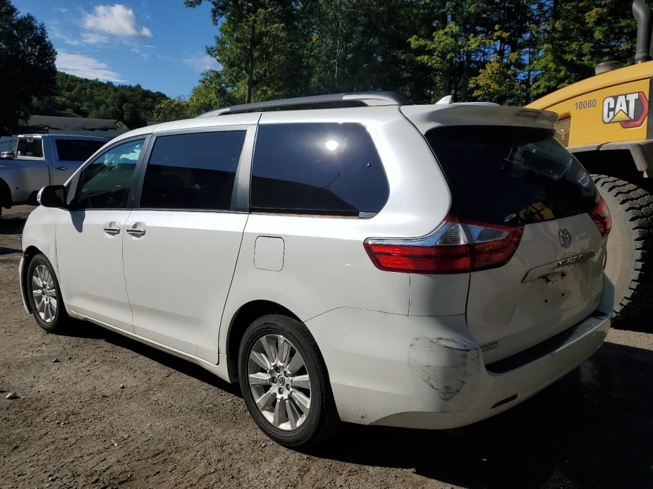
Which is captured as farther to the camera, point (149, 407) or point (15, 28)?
point (15, 28)

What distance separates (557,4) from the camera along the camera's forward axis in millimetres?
25885

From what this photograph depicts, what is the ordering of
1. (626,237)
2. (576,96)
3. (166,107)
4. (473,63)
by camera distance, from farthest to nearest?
1. (166,107)
2. (473,63)
3. (576,96)
4. (626,237)

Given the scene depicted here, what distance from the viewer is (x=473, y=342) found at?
2.36 m

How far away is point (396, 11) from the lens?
3514cm

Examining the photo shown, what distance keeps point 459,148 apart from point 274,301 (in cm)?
118

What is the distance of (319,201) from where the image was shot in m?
2.77

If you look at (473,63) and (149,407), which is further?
(473,63)

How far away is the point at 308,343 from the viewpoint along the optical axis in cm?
272

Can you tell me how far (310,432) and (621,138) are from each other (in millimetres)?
3863

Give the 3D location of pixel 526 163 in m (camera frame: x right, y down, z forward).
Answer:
(1.04, -0.42, 2.84)

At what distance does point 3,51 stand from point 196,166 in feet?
188

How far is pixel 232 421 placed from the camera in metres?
3.34

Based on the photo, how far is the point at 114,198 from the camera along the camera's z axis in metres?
4.15

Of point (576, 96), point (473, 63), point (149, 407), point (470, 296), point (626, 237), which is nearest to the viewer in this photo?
point (470, 296)

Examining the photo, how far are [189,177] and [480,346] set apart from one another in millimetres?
2149

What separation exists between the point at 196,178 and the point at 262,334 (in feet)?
3.78

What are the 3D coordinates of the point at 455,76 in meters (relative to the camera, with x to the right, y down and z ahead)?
(8.02, -10.42, 34.06)

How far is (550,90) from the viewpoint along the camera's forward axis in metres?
23.0

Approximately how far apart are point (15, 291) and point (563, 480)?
6362 mm

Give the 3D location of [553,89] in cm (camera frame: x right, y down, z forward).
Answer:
(946, -649, 2277)

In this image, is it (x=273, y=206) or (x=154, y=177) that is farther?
(x=154, y=177)

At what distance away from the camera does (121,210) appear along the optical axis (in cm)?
401
